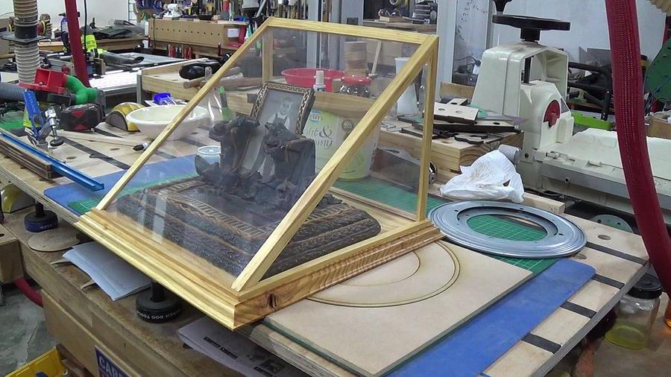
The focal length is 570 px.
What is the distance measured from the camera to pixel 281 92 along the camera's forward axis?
109 centimetres

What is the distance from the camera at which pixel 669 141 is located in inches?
61.1

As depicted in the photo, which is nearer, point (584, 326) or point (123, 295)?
point (584, 326)

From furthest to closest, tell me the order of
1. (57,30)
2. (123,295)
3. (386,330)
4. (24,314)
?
(57,30) → (24,314) → (123,295) → (386,330)

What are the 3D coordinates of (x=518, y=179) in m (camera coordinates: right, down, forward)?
(0.41, -0.02, 1.26)

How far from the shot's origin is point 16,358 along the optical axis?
76.2 inches

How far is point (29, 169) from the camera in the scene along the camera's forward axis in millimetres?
1417

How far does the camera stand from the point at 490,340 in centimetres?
75

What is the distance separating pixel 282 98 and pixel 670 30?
9.31 feet

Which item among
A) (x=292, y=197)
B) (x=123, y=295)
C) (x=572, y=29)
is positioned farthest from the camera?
(x=572, y=29)

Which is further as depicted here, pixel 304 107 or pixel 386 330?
pixel 304 107

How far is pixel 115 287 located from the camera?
1087 mm

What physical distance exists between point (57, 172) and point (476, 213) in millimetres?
968

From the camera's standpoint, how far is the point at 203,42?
162 inches

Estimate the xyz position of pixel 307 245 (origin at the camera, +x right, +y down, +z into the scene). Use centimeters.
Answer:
(-4, 9, 88)

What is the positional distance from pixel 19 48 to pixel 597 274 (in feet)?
5.70

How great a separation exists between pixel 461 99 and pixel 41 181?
3.98 ft

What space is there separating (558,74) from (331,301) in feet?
4.40

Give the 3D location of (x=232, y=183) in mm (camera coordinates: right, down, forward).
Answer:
(-190, -9, 1047)

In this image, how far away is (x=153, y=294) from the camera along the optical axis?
103cm

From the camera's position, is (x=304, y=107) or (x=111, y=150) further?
(x=111, y=150)

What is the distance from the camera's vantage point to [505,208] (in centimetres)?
119

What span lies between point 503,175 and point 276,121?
54 cm
